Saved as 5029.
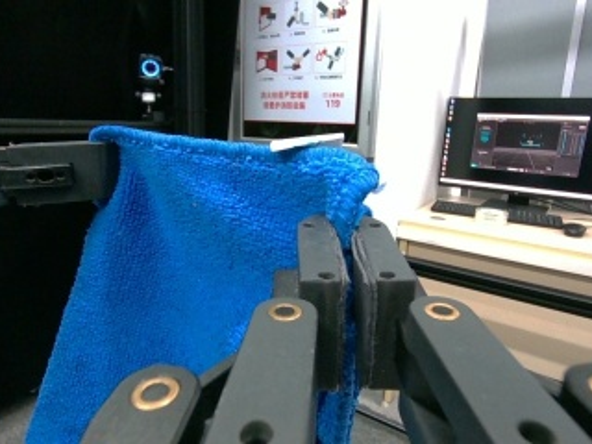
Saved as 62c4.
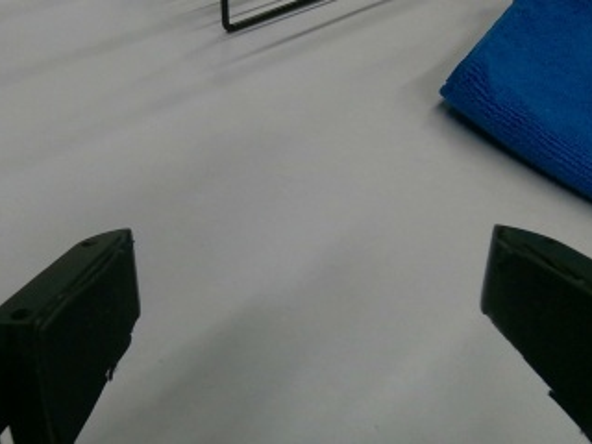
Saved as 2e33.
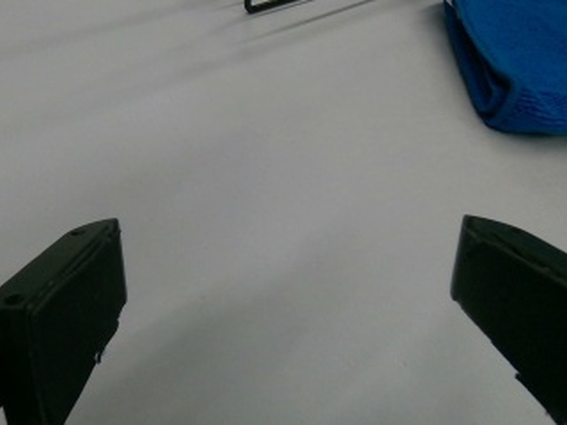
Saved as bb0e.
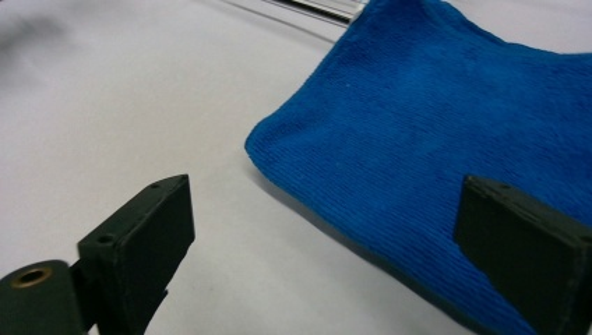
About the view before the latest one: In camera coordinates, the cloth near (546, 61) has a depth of 0.24 m.
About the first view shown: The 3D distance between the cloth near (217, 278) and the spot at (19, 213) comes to 1.40 m.
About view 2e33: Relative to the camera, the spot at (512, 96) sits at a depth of 0.21 m.
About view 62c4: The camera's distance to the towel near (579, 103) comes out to 0.22 m.
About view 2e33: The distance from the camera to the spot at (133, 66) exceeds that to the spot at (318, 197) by 0.03 m.
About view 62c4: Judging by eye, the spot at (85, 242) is 0.08 m from the camera.
